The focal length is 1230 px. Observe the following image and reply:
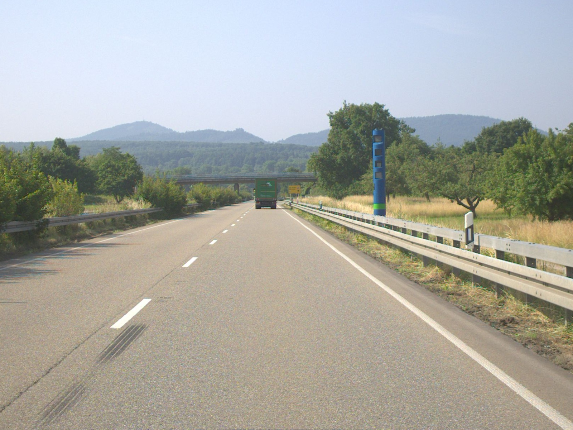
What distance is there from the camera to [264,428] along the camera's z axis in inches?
315

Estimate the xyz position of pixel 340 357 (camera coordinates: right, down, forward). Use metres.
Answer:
(0.51, 1.34, 11.61)

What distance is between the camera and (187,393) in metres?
9.50

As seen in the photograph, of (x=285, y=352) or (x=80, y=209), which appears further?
(x=80, y=209)

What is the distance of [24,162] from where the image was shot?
35912mm

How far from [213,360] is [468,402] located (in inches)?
117

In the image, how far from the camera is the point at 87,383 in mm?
9959

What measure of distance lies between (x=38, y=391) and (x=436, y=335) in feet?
17.9

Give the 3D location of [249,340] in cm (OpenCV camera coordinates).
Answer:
(-39, 131, 1298)

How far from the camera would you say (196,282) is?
21330mm

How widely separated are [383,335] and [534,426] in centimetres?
527

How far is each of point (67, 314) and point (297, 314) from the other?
2.92 meters

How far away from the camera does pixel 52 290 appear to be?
1907 centimetres

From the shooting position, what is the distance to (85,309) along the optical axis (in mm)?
16200

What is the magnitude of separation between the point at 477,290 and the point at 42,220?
19207mm

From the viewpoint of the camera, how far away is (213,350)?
12004 mm

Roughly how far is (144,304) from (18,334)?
3.97 m

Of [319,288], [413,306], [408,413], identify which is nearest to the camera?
[408,413]

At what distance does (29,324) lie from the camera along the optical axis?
1429 centimetres

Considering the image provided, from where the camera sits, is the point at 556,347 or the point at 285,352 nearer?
the point at 285,352

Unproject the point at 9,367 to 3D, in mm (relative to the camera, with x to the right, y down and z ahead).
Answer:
(-2419, 1324, 10686)

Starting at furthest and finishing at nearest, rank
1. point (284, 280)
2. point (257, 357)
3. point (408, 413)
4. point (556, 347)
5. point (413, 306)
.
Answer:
1. point (284, 280)
2. point (413, 306)
3. point (556, 347)
4. point (257, 357)
5. point (408, 413)
